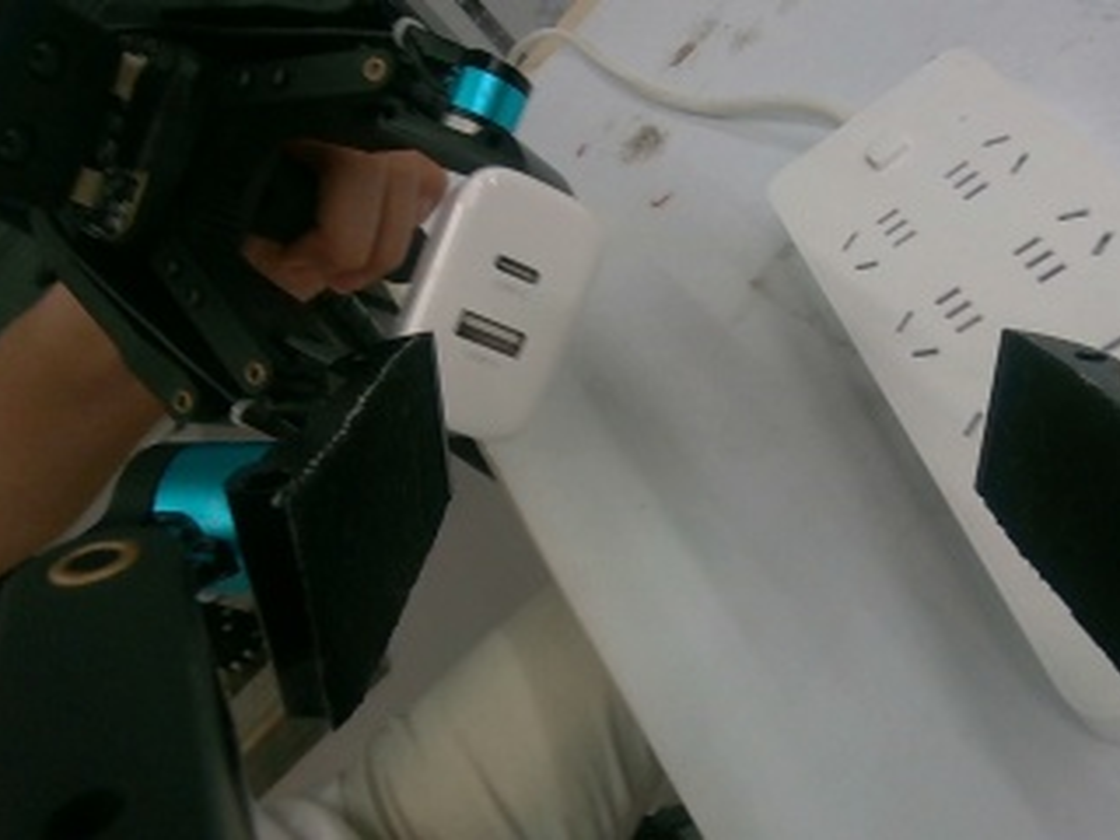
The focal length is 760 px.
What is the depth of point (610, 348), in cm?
35.2
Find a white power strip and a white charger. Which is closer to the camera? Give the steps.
White power strip: at (971, 232), depth ≈ 23.1 cm
White charger: at (509, 264), depth ≈ 13.5 cm
Comparison: 13.5 < 23.1
Closer: white charger
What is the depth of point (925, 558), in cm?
22.3
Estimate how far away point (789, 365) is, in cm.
28.6
